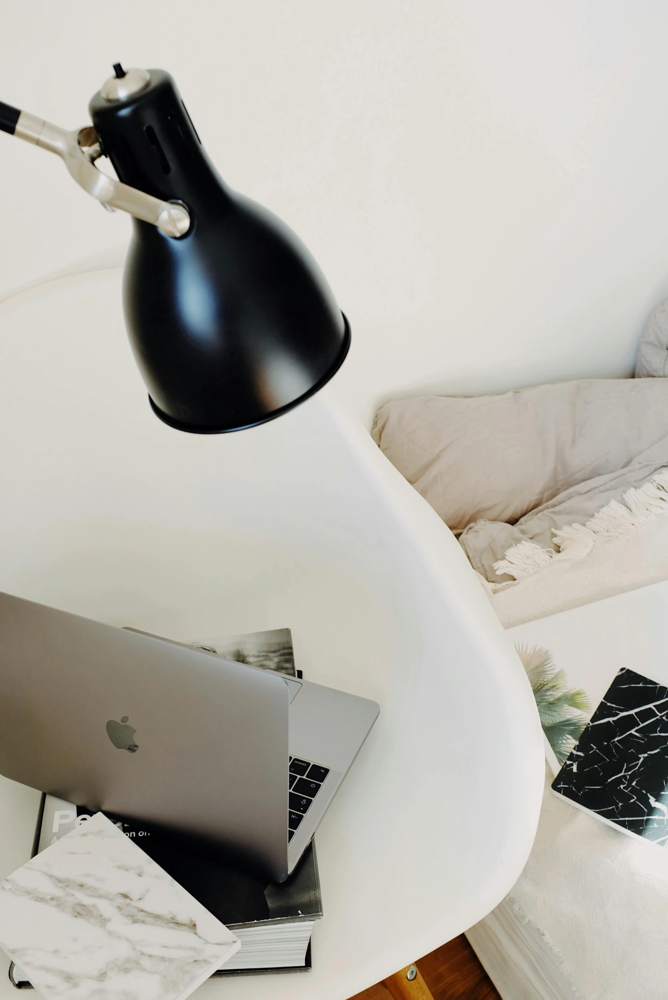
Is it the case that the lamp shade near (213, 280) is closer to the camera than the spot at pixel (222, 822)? Yes.
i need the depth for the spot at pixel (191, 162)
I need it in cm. 49.8 centimeters.
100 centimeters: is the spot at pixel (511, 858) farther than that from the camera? No.
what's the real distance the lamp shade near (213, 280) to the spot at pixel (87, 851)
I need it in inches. 17.3 inches.
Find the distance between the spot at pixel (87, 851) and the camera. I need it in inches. 27.9 inches.
